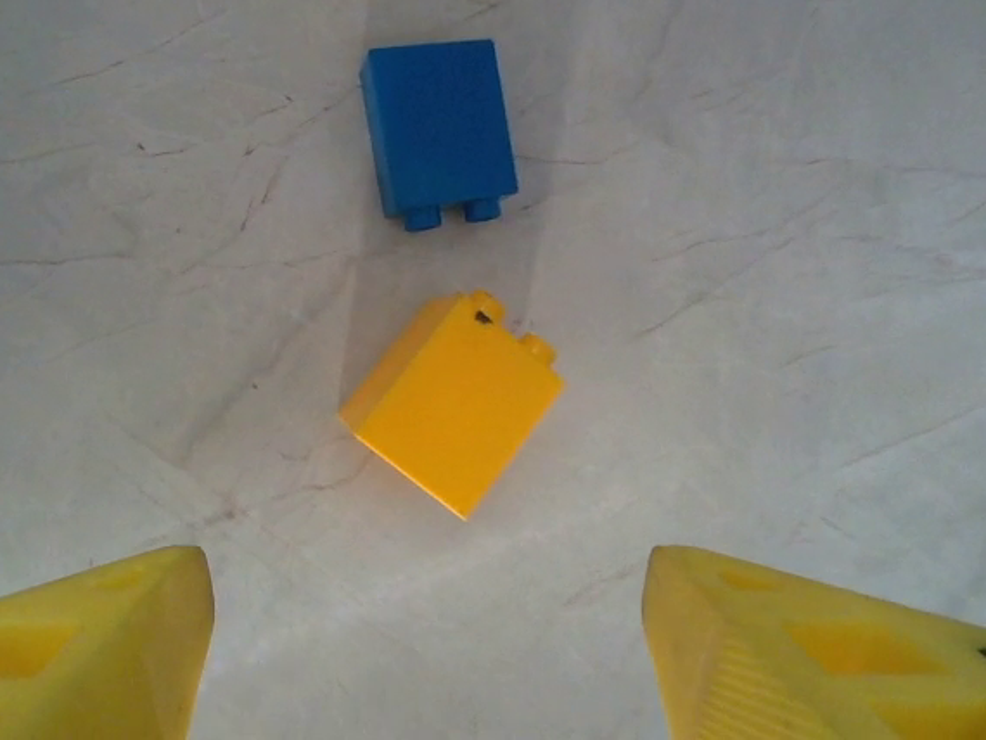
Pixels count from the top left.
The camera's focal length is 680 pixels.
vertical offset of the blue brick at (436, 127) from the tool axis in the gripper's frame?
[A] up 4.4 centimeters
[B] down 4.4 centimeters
[A] up 4.4 centimeters
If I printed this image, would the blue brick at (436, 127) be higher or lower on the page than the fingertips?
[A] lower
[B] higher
[B] higher
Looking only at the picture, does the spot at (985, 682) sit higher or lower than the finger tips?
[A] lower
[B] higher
[A] lower
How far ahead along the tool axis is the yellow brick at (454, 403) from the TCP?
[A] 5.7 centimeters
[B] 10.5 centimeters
[A] 5.7 centimeters
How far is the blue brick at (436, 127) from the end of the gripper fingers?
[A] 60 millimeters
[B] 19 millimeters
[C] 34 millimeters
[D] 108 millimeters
[D] 108 millimeters
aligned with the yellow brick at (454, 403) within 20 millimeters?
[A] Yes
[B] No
[A] Yes
